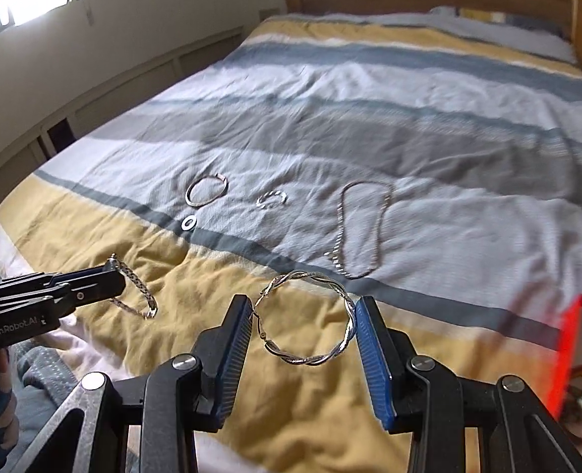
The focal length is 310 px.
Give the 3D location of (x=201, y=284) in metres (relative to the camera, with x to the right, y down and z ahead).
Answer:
(-0.096, 0.052, 0.321)

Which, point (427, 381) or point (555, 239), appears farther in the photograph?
point (555, 239)

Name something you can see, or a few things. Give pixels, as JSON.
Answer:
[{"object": "box", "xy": [571, 334]}, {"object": "twisted silver bangle", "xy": [309, 318]}, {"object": "watch band", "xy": [135, 287]}]

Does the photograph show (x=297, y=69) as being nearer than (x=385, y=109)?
No

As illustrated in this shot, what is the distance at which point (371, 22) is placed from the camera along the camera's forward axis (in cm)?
119.0

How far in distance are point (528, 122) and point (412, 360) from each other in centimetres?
63.4

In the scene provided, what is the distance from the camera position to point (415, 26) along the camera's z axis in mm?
1086

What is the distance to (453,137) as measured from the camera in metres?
0.452

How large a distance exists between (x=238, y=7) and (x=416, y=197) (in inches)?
87.59

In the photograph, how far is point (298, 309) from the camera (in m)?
0.285

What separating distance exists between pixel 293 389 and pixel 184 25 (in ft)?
6.705

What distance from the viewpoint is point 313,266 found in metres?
0.320

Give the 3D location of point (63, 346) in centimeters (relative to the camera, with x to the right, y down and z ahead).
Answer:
(-26.5, 13.0, 27.4)

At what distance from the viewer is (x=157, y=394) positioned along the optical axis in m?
0.065

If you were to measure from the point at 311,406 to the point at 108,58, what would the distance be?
1747 mm

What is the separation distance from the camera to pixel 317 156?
464mm

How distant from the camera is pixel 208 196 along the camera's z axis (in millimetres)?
441

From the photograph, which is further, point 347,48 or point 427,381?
point 347,48
